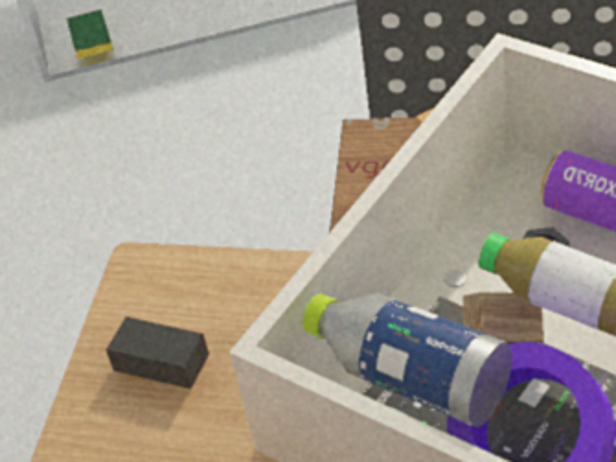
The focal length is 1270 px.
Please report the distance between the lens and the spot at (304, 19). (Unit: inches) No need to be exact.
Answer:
96 in
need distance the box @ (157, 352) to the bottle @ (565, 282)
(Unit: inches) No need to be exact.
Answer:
13 in
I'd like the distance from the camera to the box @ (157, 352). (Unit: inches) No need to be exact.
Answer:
40 in
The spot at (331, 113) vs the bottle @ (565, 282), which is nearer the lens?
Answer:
the bottle @ (565, 282)
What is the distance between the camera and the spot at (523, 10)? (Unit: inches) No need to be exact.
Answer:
56 in
